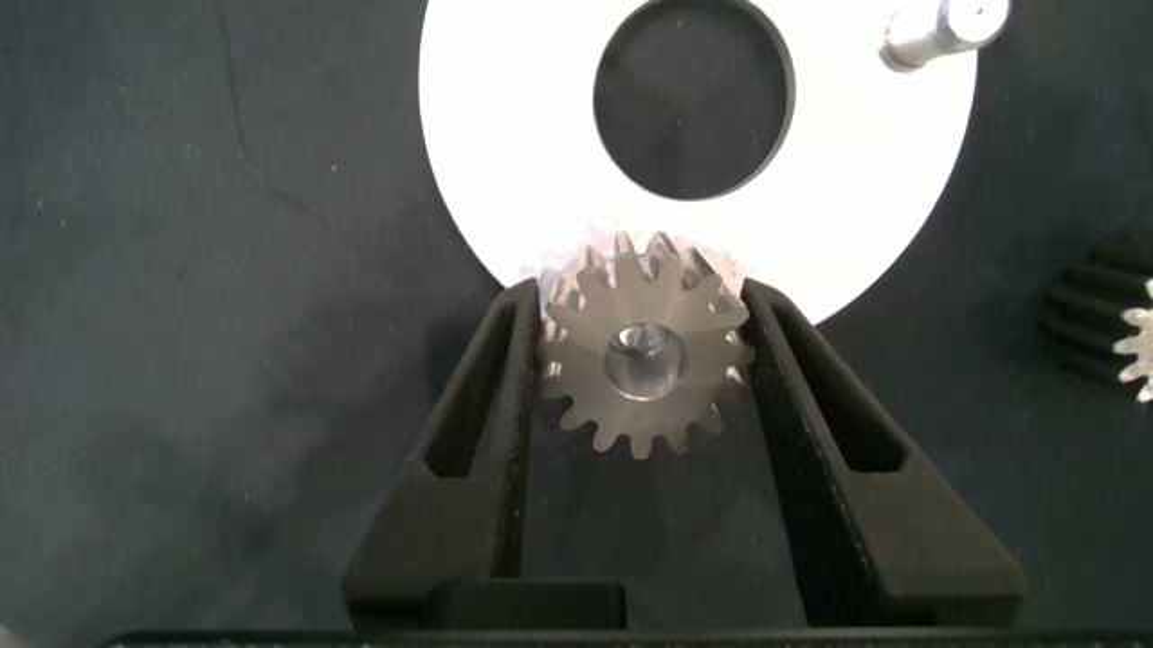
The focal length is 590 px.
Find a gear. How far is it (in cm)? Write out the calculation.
Location: (644, 366)
Opposite edges: (546, 325), (742, 365)
Size in pixels = sqrt((742 - 546)^2 + (365 - 325)^2) = 200 px
True size: about 3.7 cm
Depth = focal length * true size / size in pixels = 590 * 3.7 / 200 = 10.9 cm
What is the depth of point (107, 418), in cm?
18.4
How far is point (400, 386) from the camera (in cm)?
17.8
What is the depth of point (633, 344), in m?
0.118
